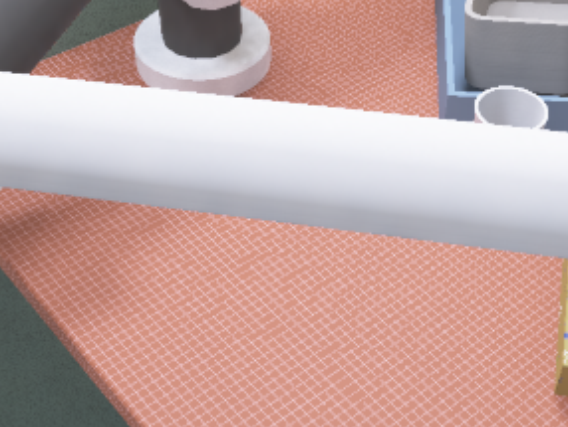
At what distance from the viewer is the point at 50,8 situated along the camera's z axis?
31.90 inches

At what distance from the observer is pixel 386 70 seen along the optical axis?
1.122m

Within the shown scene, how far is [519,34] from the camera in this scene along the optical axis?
1012mm

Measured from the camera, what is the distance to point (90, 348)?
861mm

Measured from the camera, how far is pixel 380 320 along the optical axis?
87.7 centimetres

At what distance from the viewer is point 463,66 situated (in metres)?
1.121

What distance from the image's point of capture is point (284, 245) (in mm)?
941
